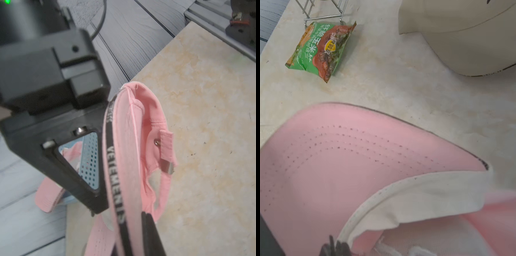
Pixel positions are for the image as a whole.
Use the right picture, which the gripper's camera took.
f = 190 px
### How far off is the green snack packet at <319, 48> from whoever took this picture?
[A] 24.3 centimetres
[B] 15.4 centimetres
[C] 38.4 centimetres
[C] 38.4 centimetres

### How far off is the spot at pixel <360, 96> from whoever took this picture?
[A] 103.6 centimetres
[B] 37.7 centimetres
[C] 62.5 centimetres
[B] 37.7 centimetres

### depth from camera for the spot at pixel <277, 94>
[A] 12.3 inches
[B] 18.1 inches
[B] 18.1 inches

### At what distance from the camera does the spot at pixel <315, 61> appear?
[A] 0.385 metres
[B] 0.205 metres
[A] 0.385 metres

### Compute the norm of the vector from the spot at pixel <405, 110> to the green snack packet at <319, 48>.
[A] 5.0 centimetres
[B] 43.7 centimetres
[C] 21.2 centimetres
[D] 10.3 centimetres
[C] 21.2 centimetres

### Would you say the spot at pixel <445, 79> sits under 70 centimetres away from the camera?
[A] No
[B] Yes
[B] Yes

